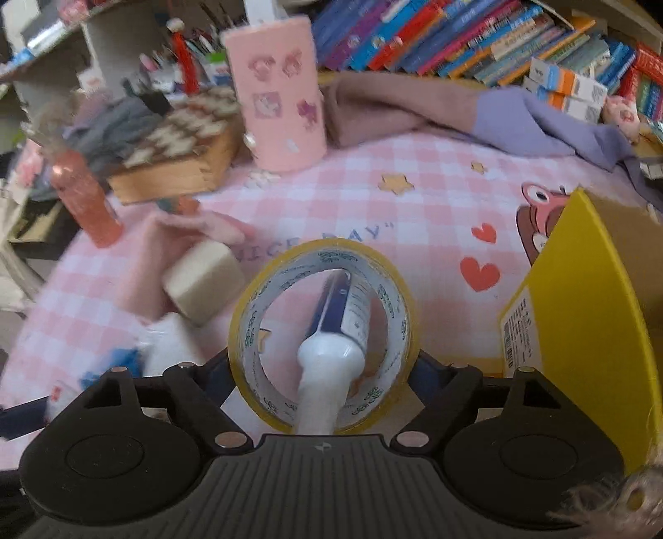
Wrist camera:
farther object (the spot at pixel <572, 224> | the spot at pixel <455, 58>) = The spot at pixel <455, 58>
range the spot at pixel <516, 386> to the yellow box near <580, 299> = 6 cm
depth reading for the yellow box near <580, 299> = 9 cm
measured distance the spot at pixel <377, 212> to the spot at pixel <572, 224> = 18 cm
